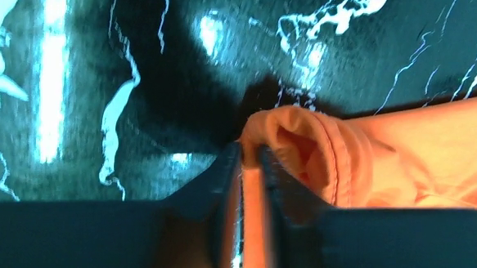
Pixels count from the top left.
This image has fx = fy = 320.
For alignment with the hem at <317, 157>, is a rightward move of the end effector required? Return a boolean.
true
